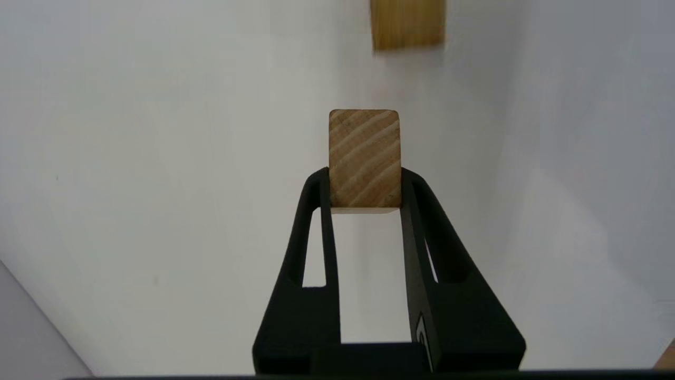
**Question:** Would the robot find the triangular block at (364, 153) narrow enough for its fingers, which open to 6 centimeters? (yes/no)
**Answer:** yes

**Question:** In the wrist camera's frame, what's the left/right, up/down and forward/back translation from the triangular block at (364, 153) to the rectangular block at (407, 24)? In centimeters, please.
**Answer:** 1.8 centimeters to the right; 5.2 centimeters up; 1.3 centimeters forward

